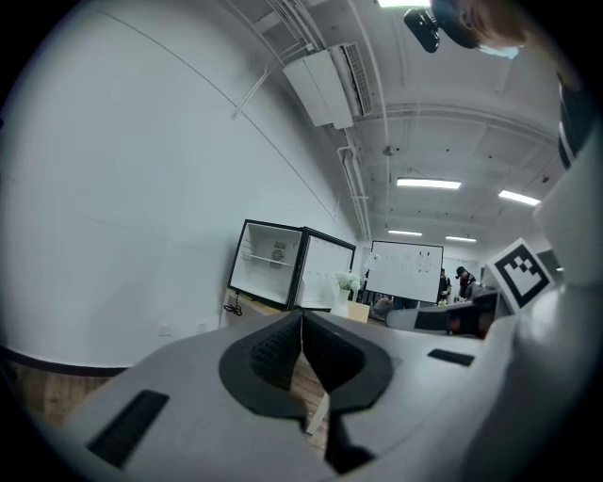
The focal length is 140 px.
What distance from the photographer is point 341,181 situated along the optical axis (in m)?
3.078

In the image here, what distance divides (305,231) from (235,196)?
27.46 inches

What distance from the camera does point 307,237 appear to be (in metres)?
0.774

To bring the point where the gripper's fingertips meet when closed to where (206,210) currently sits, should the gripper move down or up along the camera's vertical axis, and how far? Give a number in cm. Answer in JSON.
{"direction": "up", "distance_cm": 27.2}

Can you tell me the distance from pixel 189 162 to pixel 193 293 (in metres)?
0.900

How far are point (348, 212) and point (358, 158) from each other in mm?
1678

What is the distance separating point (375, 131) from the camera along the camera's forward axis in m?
1.904

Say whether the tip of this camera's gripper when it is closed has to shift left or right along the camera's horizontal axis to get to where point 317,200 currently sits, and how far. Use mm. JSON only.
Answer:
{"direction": "right", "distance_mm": 284}

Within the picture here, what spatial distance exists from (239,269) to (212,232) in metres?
0.353

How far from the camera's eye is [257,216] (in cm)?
129.5

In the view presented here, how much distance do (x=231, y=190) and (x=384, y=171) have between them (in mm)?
3390

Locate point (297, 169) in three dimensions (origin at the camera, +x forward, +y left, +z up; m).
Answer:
(1.711, 0.038, 0.919)

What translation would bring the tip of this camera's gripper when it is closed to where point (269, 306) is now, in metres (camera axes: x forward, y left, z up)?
(0.664, 0.184, -0.326)

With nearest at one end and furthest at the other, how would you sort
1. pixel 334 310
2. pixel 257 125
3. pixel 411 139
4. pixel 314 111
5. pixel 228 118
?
1. pixel 334 310
2. pixel 228 118
3. pixel 257 125
4. pixel 314 111
5. pixel 411 139

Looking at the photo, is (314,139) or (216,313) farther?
(314,139)

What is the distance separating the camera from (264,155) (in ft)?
4.063

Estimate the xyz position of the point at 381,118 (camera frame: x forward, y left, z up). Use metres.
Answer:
(1.624, -1.262, 1.929)

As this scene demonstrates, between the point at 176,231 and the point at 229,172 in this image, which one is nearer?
the point at 176,231

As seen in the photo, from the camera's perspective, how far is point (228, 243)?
1.069m

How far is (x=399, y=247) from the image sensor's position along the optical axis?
2.079 m

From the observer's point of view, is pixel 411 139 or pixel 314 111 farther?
pixel 411 139

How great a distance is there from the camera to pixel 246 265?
97.5 centimetres

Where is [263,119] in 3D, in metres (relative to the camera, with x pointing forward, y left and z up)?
(1.131, 0.366, 1.217)

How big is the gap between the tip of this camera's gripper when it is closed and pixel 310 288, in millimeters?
697

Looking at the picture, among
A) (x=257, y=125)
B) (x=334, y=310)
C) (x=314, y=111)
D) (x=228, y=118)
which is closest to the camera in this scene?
(x=334, y=310)

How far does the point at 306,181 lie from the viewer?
1933 mm

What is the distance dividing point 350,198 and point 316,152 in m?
1.890
